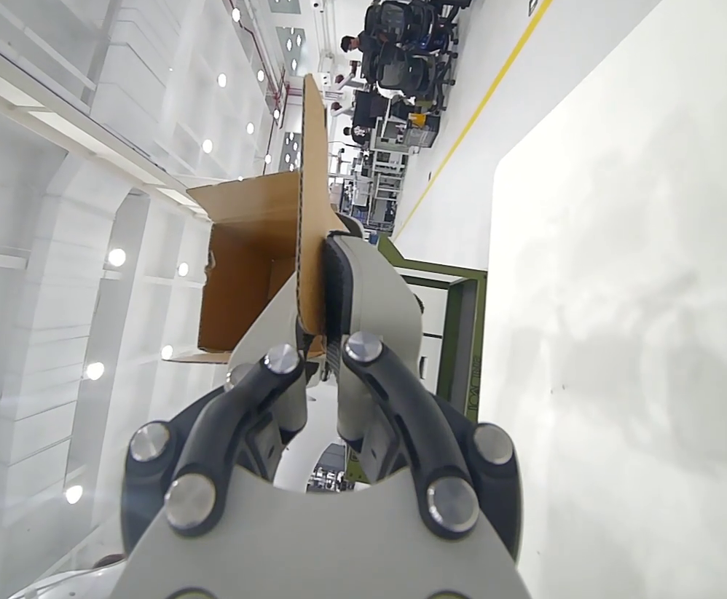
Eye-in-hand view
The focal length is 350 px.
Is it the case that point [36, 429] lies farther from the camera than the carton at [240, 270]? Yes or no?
yes
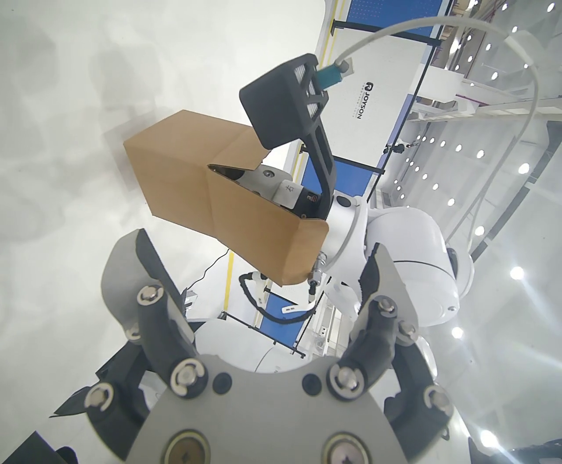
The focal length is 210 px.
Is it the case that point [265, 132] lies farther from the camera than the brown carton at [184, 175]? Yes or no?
no
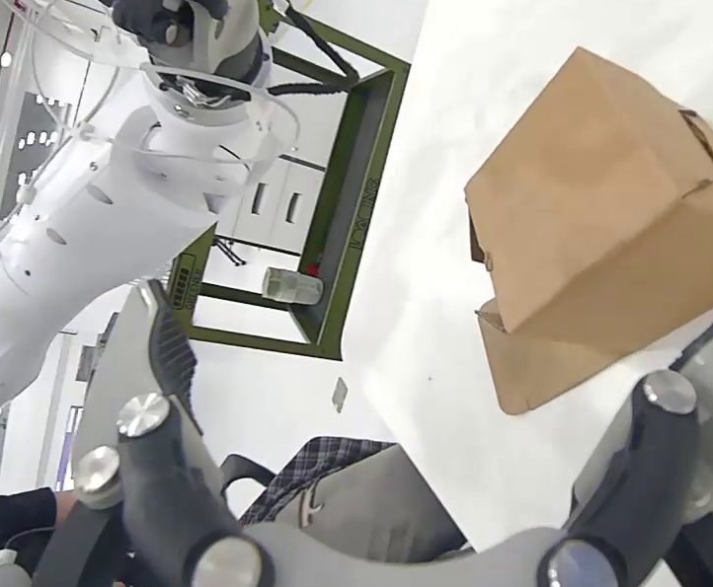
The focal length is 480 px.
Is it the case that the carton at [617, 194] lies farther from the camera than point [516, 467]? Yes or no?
no
